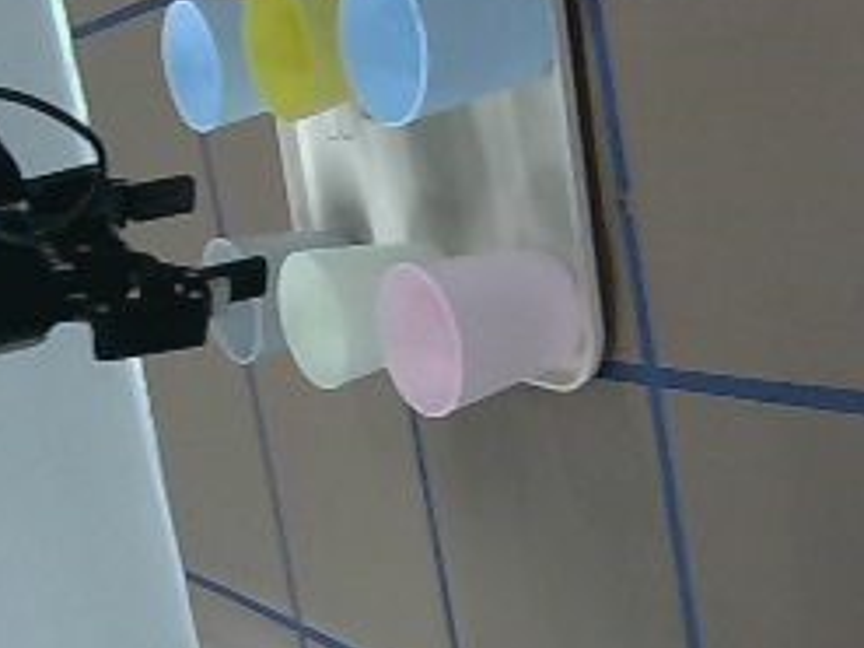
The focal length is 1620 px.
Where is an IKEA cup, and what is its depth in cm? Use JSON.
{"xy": [442, 33], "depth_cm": 72.1}
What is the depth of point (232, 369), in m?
1.235
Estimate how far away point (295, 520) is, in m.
1.195
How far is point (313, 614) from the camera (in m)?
1.211
